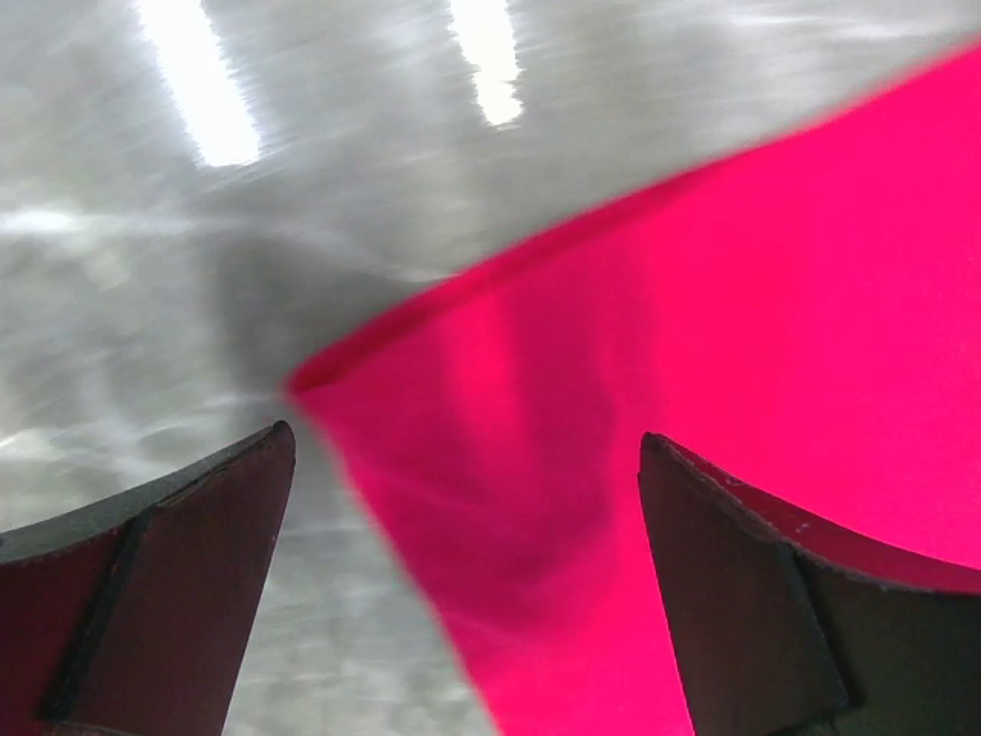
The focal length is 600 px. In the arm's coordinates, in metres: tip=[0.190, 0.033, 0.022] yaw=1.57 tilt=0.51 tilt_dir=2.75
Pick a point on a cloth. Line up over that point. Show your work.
Cloth: at (771, 310)
Going straight down, the gripper lands at: (454, 412)
Offset right in the image: about 0.089 m
Offset up in the image: about 0.026 m
Image right, in the arm's axes = (cos(yaw), sin(yaw)) = (cos(1.57), sin(1.57)) = (0.001, 1.000)
Image up, in the arm's axes = (-sin(yaw), cos(yaw)) = (-1.000, 0.001)
Move = offset right * image right + offset up * image up = 0.089 * (0.001, 1.000) + 0.026 * (-1.000, 0.001) = (-0.026, 0.089) m
Target = tip + move = (0.190, 0.033) + (-0.026, 0.089) = (0.164, 0.122) m
Length of the move = sqrt((-0.026)^2 + 0.089^2) = 0.093 m
Lined up before moving (within 0.02 m)? 0.093 >= 0.02, so no
